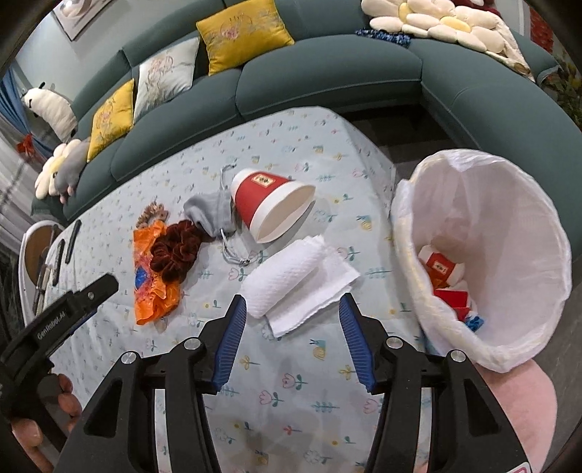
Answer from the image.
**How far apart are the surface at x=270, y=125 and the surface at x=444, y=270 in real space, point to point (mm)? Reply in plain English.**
396mm or so.

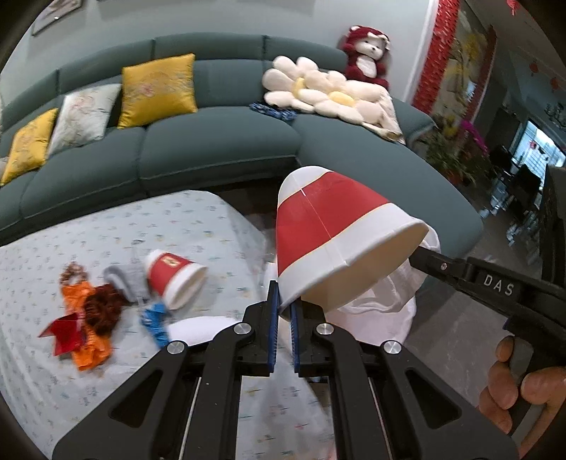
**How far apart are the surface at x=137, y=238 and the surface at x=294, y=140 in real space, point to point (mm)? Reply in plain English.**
773mm or so.

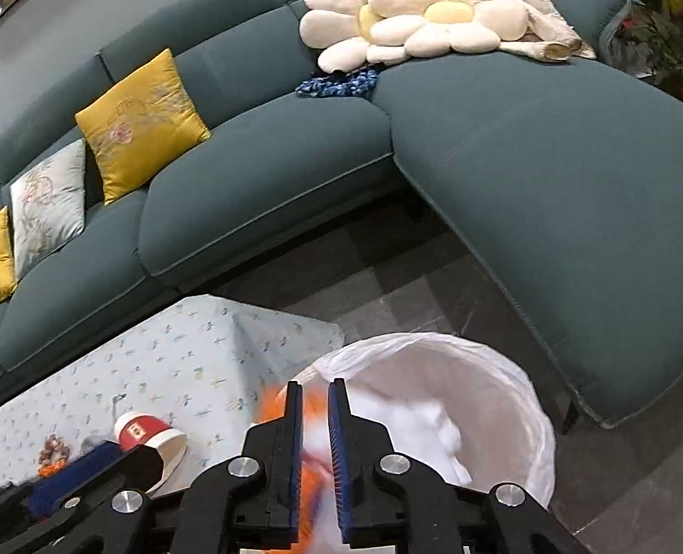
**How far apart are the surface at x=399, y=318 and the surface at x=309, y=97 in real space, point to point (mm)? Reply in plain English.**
669mm or so.

